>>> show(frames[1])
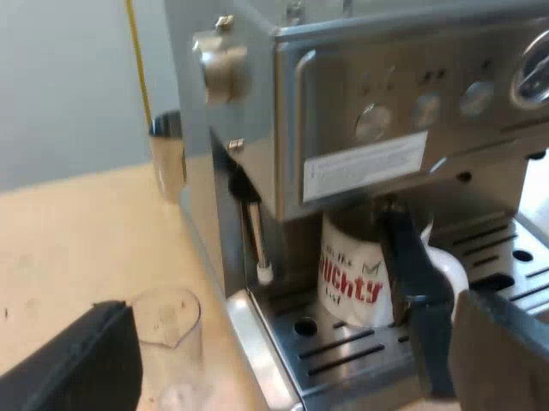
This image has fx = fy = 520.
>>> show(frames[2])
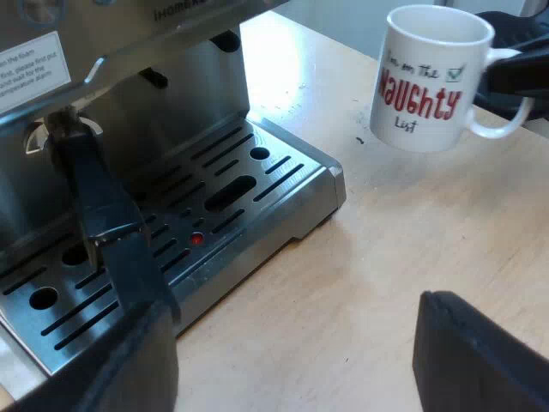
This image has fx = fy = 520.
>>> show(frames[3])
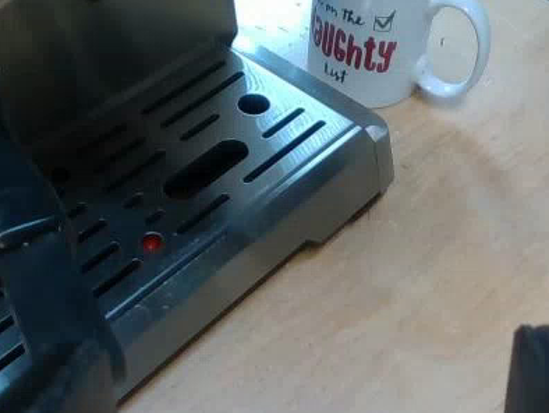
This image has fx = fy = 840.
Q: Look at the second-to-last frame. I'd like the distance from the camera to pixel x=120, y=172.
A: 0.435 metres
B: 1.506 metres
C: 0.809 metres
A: A
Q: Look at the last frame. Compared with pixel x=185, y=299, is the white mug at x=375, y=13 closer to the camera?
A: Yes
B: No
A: B
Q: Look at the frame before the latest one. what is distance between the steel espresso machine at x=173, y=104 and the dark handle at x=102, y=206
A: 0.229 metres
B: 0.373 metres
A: A
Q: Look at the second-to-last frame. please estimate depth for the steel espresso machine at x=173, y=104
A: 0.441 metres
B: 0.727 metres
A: A
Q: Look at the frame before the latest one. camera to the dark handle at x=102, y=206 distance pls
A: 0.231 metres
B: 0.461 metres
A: A
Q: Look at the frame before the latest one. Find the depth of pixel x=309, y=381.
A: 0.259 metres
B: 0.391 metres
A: B
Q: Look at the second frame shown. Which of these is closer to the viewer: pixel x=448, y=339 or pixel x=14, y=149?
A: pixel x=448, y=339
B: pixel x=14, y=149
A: A
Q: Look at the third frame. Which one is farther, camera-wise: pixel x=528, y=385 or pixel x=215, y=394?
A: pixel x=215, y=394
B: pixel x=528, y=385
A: A
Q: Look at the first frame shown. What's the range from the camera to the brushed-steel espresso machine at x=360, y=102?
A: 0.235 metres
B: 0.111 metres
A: A
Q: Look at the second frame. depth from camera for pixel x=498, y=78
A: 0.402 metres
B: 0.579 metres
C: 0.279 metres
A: A
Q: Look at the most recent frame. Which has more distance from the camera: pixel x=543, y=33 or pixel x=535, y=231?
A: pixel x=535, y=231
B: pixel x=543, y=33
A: B
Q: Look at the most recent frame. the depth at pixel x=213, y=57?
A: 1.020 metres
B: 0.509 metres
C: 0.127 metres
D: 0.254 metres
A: B
